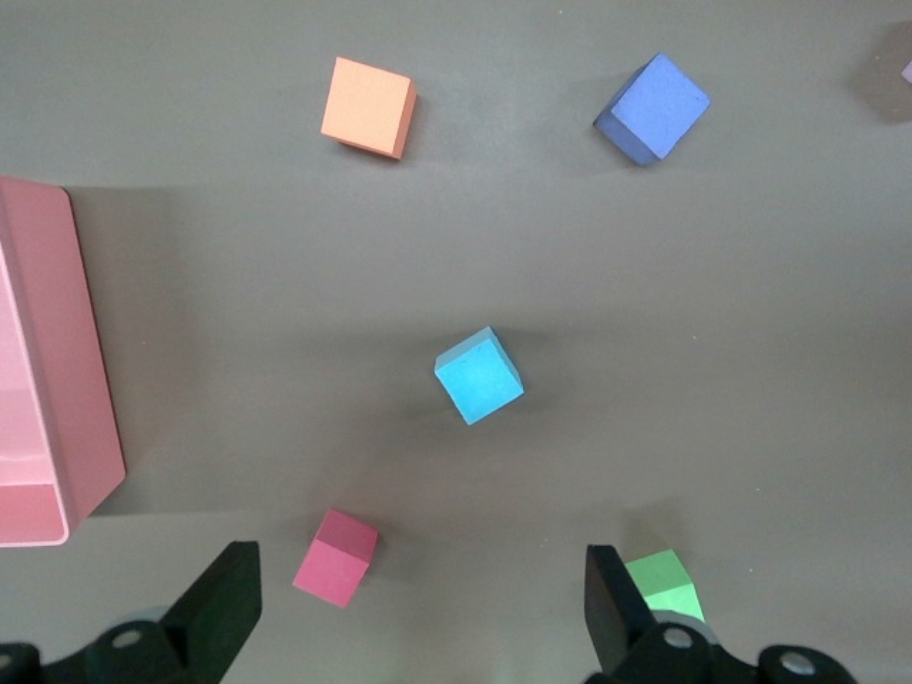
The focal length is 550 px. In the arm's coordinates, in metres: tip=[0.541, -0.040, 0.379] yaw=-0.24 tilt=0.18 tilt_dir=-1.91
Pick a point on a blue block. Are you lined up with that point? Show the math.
Blue block: pixel (660, 103)
Going straight down, the gripper lands at: (456, 307)
Offset right in the picture ≈ 0.169 m
Offset up in the picture ≈ 0.174 m
Picture right, in the arm's axes = (cos(yaw), sin(yaw)) = (cos(-0.24), sin(-0.24)) = (0.971, -0.238)
Picture up, in the arm's axes = (-sin(yaw), cos(yaw)) = (0.238, 0.971)
Move = offset right × picture right + offset up × picture up = 0.169 × (0.971, -0.238) + 0.174 × (0.238, 0.971) = (0.206, 0.129) m
Goal = tip + move = (0.541, -0.040) + (0.206, 0.129) = (0.747, 0.089) m
Distance to move = √(0.206² + 0.129²) = 0.243 m
Lined up (within 0.02 m)? 0.243 ≥ 0.02, so no
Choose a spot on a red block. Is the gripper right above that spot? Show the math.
Red block: pixel (339, 555)
Going straight down, the gripper lands at: (456, 307)
Offset right in the picture ≈ -0.119 m
Offset up in the picture ≈ -0.231 m
Picture right, in the arm's axes = (cos(yaw), sin(yaw)) = (cos(-0.24), sin(-0.24)) = (0.971, -0.238)
Picture up, in the arm's axes = (-sin(yaw), cos(yaw)) = (0.238, 0.971)
Move = offset right × picture right + offset up × picture up = -0.119 × (0.971, -0.238) + (-0.231) × (0.238, 0.971) = (-0.171, -0.196) m
Goal = tip + move = (0.541, -0.040) + (-0.171, -0.196) = (0.370, -0.236) m
Distance to move = √((-0.171)² + (-0.196)²) = 0.260 m
Lined up (within 0.02 m)? 0.260 ≥ 0.02, so no
